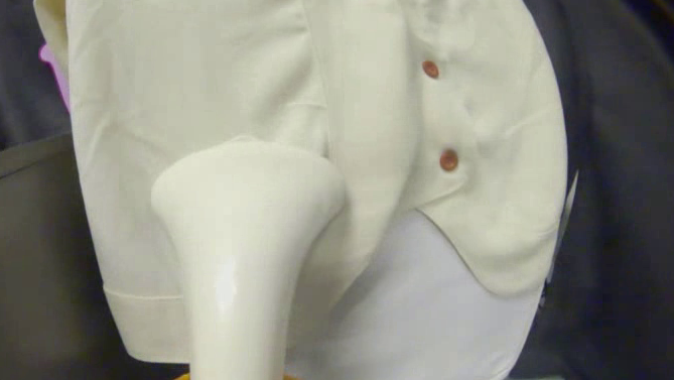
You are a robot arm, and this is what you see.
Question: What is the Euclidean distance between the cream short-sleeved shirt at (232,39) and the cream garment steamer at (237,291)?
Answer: 15.4 centimeters

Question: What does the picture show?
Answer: A glossy cream-coloured tool with a flared head is held against a cream garment with brown buttons, with a plain white layer showing beneath it.

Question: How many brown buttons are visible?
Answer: There are two brown buttons visible.

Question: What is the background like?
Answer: Dark, mostly black or navy

